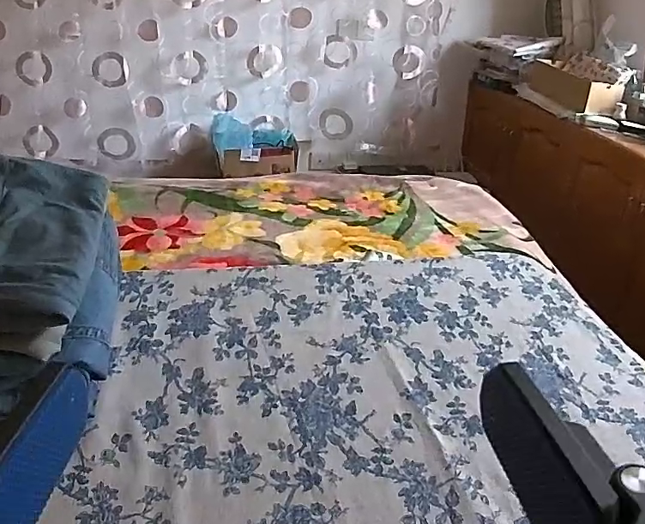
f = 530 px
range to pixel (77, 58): 1.79 m.
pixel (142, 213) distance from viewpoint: 1.25 m.
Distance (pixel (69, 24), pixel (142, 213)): 1.05 m.
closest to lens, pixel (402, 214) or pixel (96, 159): Pixel (402, 214).
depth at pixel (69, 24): 1.71 m.
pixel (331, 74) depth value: 2.07 m.
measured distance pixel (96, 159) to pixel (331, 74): 1.02 m.
